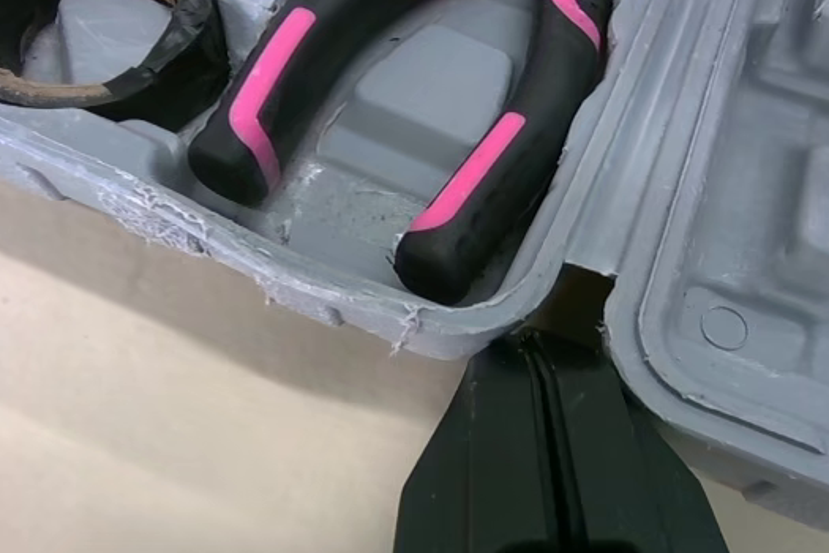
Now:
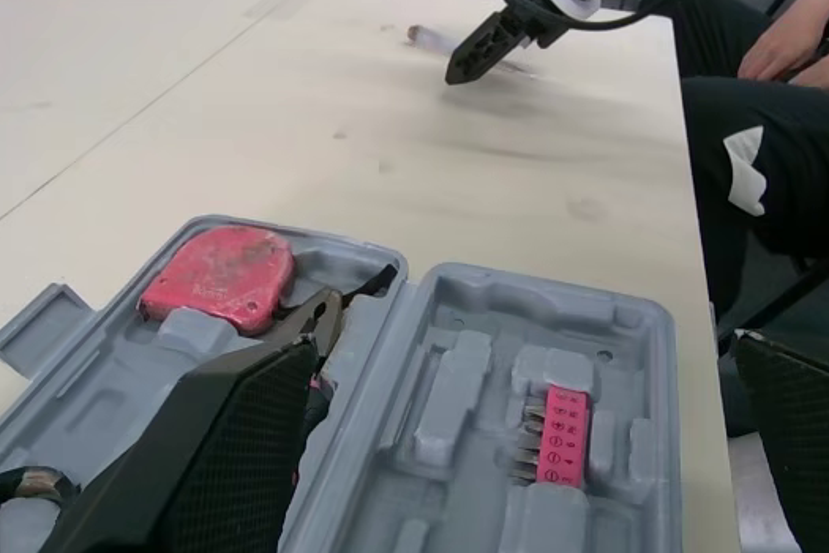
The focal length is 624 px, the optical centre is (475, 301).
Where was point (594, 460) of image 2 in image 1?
out of view
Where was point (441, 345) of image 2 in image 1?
out of view
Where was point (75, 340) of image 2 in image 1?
out of view
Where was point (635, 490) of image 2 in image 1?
out of view
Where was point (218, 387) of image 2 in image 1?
on the gripper
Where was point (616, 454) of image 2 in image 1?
out of view
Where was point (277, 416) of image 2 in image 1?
on the gripper
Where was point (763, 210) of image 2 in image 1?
out of view
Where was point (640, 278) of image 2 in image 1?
out of view
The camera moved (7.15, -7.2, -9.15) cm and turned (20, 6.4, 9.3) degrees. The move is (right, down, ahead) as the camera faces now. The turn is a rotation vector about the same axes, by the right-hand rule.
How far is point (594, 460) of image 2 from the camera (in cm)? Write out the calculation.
In image 1: out of view, so can't triangulate
Depth by eye ≈ 23.3 cm
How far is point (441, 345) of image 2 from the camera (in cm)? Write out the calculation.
In image 1: out of view, so can't triangulate
Depth by eye ≈ 27.9 cm
